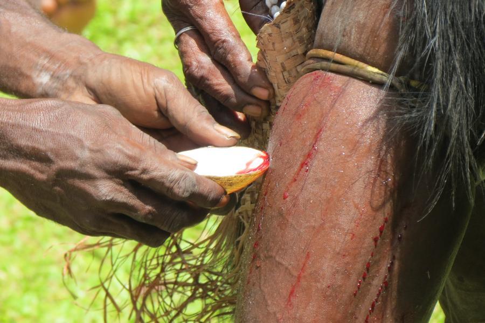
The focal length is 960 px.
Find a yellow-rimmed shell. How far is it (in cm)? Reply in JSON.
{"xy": [229, 165], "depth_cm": 77.9}
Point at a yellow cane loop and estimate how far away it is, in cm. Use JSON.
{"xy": [355, 69], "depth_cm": 70.1}
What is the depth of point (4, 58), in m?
0.901
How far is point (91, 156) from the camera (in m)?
0.744
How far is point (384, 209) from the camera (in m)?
0.693
